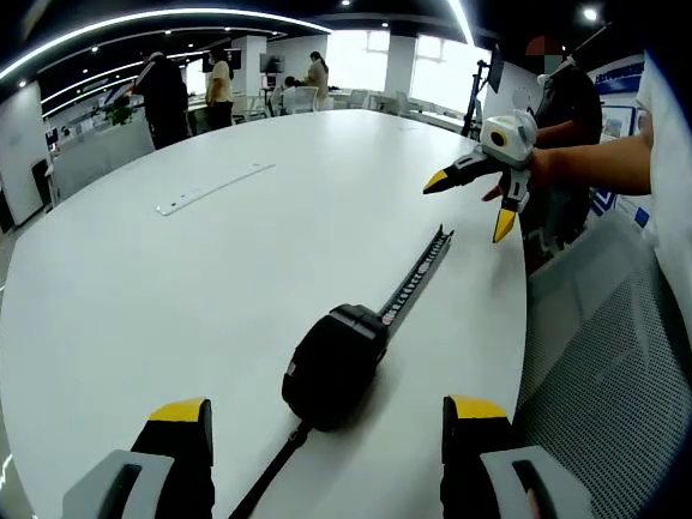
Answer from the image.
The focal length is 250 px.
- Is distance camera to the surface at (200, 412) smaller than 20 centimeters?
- yes
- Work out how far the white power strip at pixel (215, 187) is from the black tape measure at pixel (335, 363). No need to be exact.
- about 46 centimeters
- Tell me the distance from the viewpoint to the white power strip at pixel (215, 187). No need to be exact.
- about 46 centimeters
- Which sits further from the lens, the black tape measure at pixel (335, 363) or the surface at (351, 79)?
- the surface at (351, 79)
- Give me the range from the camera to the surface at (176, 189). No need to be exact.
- about 45 centimeters
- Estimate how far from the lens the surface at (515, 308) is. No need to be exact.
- about 29 centimeters
